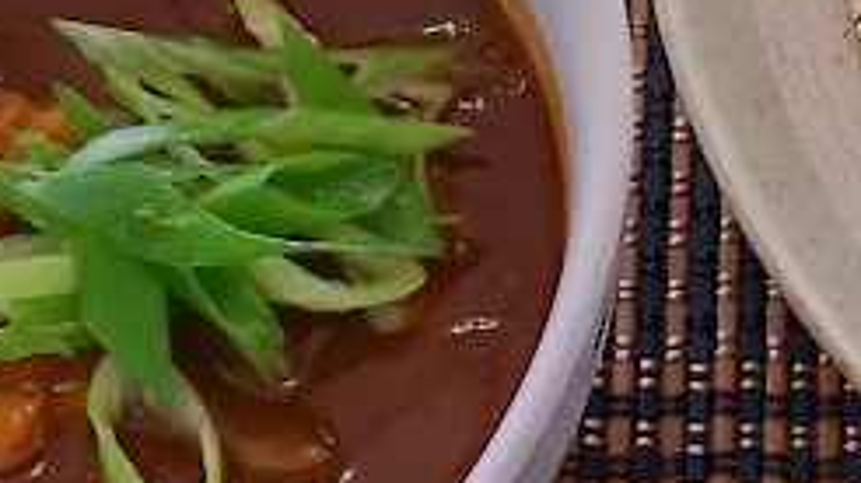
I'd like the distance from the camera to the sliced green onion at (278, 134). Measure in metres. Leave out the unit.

0.44

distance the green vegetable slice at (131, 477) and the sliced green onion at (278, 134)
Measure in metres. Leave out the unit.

0.05

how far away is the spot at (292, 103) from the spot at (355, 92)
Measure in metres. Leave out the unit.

0.01

